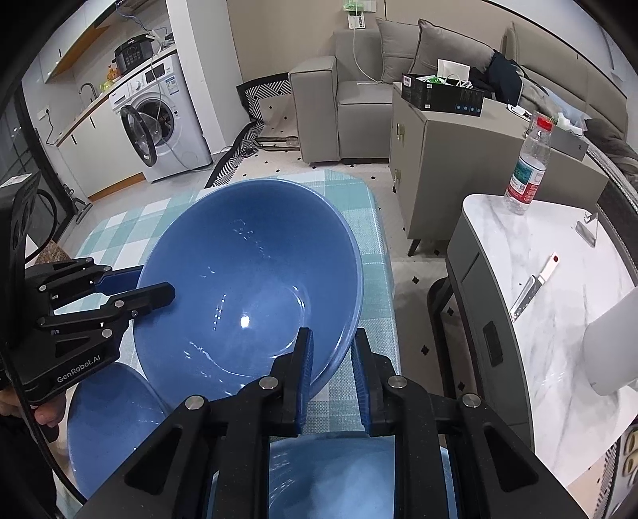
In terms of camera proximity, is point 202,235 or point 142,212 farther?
point 142,212

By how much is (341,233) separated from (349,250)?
0.046 ft

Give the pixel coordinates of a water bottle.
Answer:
(526, 168)

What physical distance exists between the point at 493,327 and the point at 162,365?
0.45 meters

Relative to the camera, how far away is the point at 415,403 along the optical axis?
6.5cm

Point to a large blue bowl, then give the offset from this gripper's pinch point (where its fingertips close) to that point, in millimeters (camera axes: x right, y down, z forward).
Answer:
(247, 276), offset (-74, -36, 78)

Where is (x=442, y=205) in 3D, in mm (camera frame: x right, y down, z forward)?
(292, -184, 572)

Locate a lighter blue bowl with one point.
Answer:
(112,419)

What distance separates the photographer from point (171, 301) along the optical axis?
159mm

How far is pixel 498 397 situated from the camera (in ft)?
0.98

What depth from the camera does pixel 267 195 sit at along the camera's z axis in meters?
0.18

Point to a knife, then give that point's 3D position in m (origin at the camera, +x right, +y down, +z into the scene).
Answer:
(530, 292), at (0.333, 0.026, 0.303)

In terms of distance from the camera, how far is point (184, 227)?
0.17m

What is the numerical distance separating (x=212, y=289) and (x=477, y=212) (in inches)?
18.86

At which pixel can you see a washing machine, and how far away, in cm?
(160, 124), 100.4 cm

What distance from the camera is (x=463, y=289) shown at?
45.9 cm

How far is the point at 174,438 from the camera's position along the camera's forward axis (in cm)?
4.9

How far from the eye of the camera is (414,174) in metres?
0.56

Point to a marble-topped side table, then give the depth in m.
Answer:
(518, 248), 0.360 m

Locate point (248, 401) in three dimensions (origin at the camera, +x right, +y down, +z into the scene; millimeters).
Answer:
(-26, 39, 66)

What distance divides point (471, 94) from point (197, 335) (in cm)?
67.7

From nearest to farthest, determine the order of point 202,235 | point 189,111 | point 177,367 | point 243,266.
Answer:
point 177,367 < point 202,235 < point 243,266 < point 189,111

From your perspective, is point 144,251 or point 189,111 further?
point 189,111
